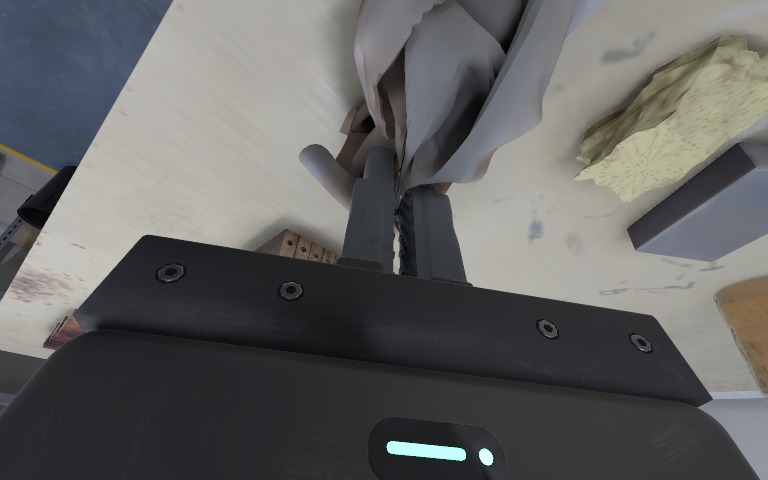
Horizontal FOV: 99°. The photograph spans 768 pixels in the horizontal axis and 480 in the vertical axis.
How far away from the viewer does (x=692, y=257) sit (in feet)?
0.912

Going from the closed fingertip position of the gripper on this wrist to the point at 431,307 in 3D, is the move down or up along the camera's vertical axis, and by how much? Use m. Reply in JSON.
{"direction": "down", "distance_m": 0.045}

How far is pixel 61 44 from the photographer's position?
107.1 cm

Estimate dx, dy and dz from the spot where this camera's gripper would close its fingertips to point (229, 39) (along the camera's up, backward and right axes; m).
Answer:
(0.080, -0.035, -0.092)

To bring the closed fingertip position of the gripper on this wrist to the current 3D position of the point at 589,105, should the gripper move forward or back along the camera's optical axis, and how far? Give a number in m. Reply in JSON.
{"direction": "forward", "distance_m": 0.051}

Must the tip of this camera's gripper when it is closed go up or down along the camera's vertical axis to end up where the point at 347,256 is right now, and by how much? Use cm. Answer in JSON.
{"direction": "down", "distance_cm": 3.6}

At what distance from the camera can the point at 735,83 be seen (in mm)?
165

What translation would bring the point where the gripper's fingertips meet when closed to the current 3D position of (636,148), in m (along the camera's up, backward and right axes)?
(0.019, -0.033, 0.133)

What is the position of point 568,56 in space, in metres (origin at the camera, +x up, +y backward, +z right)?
(0.098, -0.178, 0.099)

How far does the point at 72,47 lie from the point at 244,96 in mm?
1371

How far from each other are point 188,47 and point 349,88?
9.3cm

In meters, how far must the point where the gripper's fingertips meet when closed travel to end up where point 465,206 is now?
0.150

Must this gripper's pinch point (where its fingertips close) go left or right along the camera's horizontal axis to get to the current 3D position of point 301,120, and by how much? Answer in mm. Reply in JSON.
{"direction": "left", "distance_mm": 62}

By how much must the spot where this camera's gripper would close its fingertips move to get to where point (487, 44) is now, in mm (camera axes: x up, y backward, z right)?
(30, 46, 27)

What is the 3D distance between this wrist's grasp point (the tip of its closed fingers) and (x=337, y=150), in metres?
0.109

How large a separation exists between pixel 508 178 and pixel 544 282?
0.186 meters

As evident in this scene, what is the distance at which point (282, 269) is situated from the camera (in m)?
0.064

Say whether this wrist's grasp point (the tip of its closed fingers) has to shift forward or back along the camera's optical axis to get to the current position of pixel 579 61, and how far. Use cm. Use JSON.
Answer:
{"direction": "forward", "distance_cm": 3.0}

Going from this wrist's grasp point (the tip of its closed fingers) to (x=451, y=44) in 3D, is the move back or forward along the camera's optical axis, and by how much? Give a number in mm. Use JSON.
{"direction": "back", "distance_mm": 50}

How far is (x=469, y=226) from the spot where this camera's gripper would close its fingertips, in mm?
176
